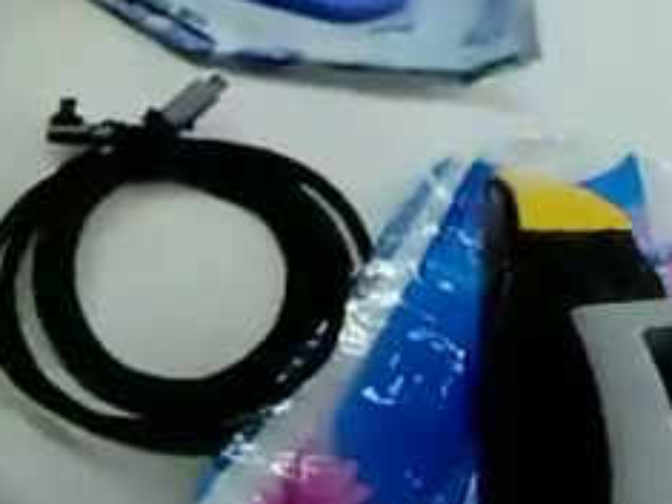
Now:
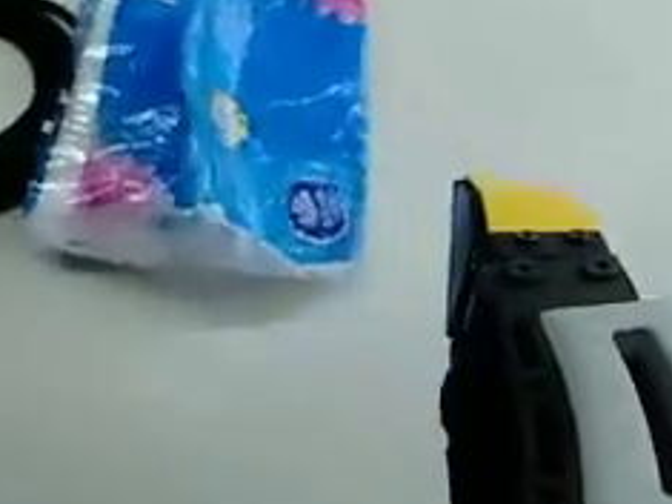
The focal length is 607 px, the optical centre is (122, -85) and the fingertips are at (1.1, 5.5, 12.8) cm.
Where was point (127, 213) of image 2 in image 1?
out of view
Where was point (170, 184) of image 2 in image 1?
out of view
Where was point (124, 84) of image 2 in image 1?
[408, 376]
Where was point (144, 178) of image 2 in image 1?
[358, 500]
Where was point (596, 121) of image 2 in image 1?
out of view
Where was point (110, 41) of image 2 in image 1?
[405, 294]
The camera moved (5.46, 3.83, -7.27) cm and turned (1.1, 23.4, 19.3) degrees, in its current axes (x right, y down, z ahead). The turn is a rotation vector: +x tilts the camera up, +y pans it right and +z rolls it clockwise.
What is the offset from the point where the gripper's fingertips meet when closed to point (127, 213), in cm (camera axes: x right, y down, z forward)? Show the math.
Match in image 1: out of view, so can't triangulate
Depth by eye ≈ 15.0 cm
Right of the camera ≈ 0.1 cm
Down from the camera ≈ 8.1 cm
From the fingertips = (right, down, depth) - fingertips = (0.1, 8.1, 15.0) - (1.1, 5.5, 12.8) = (-1.0, 2.6, 2.2) cm
Would closing now pinch that exact spot? no
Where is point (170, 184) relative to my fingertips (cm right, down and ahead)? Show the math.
Match in image 1: out of view, so can't triangulate
Depth by eye ≈ 15.0 cm
Right of the camera ≈ 1.3 cm
Down from the camera ≈ 7.2 cm
From the fingertips = (right, down, depth) - fingertips = (1.3, 7.2, 15.0) - (1.1, 5.5, 12.8) = (0.2, 1.7, 2.2) cm
Would closing now pinch that exact spot? no
